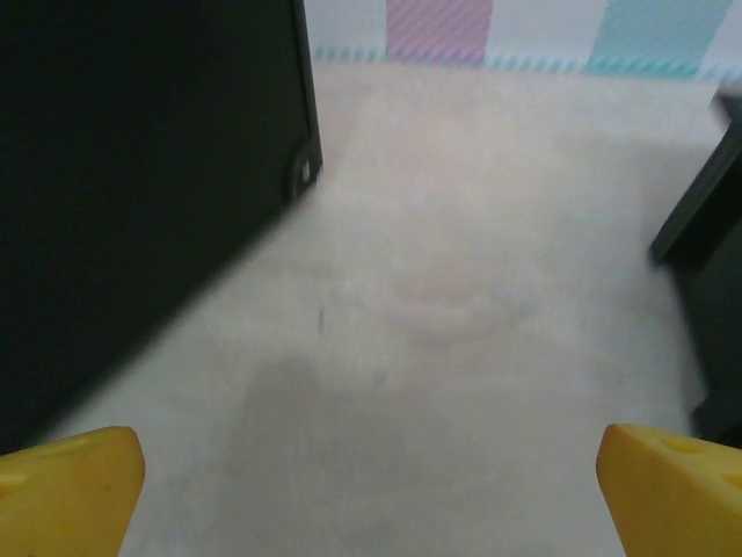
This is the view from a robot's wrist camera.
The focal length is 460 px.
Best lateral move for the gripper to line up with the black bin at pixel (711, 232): right.
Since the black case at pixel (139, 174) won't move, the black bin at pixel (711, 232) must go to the left in the image to meet it.
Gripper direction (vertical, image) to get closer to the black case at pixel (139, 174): up.
